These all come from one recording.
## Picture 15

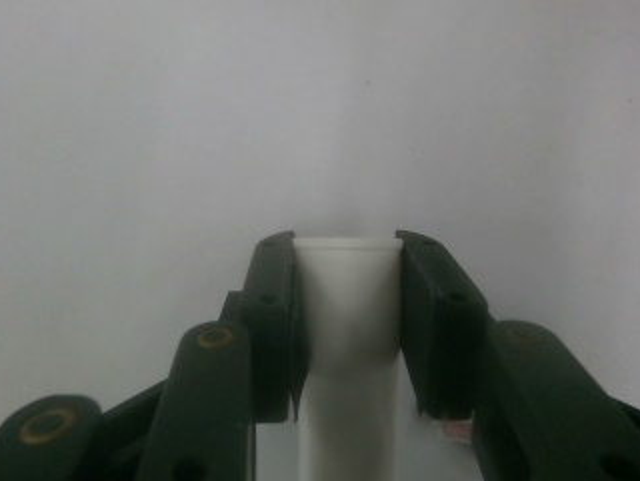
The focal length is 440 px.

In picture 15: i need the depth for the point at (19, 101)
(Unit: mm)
122
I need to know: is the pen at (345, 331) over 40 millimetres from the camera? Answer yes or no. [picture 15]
yes
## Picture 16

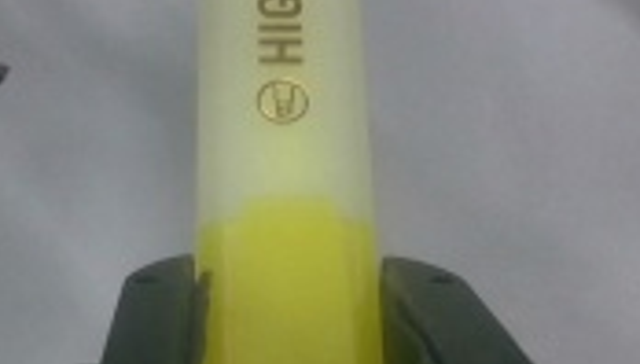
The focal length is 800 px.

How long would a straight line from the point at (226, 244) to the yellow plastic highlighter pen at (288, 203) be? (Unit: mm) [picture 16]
8
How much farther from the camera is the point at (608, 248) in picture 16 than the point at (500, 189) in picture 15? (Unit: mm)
39
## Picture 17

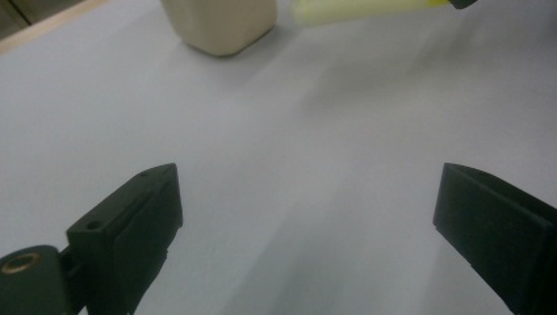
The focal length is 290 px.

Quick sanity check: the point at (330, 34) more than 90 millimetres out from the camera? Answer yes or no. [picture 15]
yes
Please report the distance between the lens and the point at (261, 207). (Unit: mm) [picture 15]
122
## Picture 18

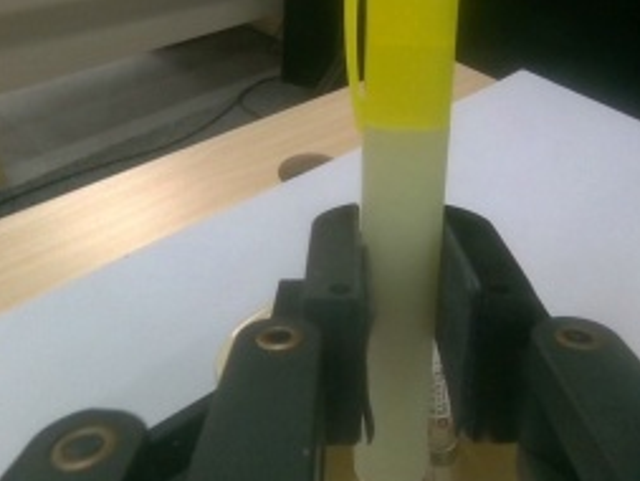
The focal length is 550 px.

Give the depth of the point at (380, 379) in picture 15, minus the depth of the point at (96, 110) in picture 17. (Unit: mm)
-139
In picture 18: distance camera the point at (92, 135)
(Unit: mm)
1621
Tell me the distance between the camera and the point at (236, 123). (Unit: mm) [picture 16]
94
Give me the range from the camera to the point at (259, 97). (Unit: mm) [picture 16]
95
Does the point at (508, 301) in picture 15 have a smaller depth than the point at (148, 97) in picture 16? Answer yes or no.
yes
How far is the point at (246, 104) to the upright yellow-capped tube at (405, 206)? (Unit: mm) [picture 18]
1762
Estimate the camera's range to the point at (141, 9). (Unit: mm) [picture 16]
202
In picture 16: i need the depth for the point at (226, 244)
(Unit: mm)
86
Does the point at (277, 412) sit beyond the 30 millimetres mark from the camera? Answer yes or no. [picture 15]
yes
